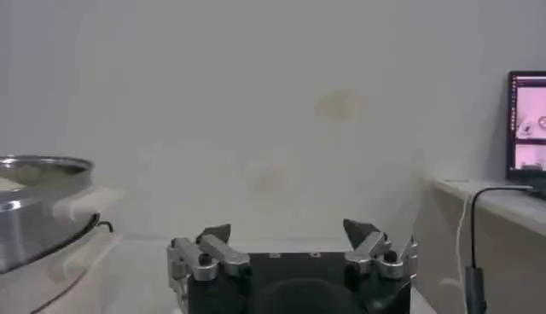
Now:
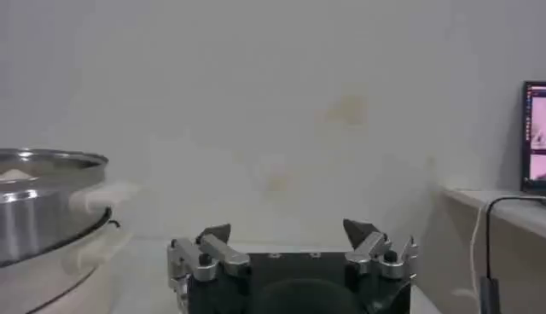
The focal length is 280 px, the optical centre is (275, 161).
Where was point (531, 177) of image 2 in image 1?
[516, 167]
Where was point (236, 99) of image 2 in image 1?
[224, 97]
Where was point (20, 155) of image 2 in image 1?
[3, 162]
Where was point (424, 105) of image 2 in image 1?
[411, 98]
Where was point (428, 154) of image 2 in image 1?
[416, 147]
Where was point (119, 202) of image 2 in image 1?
[104, 209]
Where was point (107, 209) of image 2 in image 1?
[95, 215]
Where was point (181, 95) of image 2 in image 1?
[168, 94]
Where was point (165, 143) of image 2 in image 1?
[154, 143]
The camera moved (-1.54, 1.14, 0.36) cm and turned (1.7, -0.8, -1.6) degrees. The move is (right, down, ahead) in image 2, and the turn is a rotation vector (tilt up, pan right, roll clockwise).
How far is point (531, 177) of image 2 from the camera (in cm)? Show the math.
Same point in image 1: (516, 167)
Lens distortion: small
With the camera's turn undone = (516, 167) rotated by (-1.7, 0.8, 1.6) degrees = (523, 182)
Parallax in x = 523 − 531 = -8 px, too small to triangulate
Estimated depth ≈ 59.6 cm
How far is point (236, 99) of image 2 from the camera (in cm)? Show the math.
Same point in image 1: (224, 97)
Lens distortion: small
With the camera's turn undone = (224, 97) rotated by (-1.7, 0.8, 1.6) degrees = (230, 104)
Parallax in x = 230 − 236 = -6 px, too small to triangulate
Estimated depth ≈ 61.5 cm
